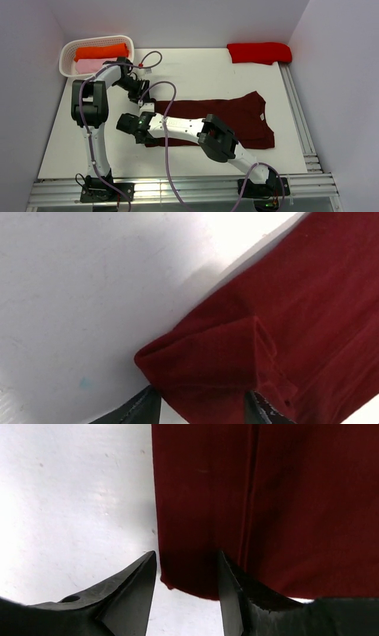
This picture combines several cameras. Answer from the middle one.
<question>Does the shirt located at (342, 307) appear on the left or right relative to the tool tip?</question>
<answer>Right, as far as I can tell.</answer>
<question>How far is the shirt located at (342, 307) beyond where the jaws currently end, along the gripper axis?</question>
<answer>Looks like 7.6 cm.</answer>
